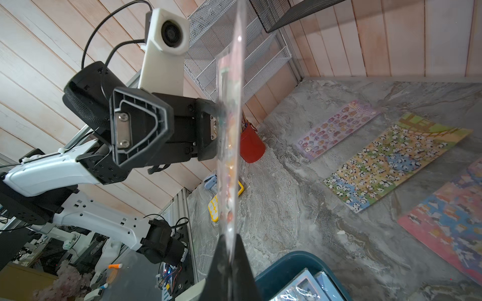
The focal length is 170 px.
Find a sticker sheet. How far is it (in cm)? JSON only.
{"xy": [415, 140], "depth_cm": 32.3}
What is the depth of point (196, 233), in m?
0.566
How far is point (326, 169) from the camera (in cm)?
40.4
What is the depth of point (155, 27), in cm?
15.6
